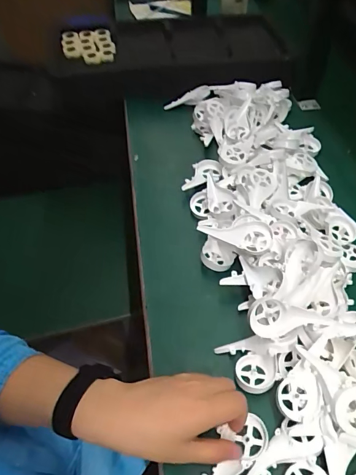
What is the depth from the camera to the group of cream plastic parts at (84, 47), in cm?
78.6
